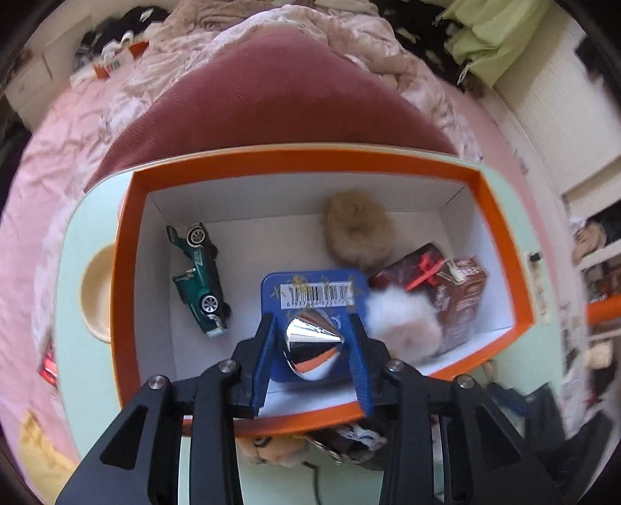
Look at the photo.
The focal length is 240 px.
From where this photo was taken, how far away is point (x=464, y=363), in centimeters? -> 9.9
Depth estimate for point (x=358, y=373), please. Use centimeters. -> 8.4
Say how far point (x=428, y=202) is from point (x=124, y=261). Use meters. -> 0.217
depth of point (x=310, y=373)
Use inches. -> 4.2
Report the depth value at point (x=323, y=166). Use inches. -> 5.2
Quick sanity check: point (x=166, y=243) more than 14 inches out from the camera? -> no
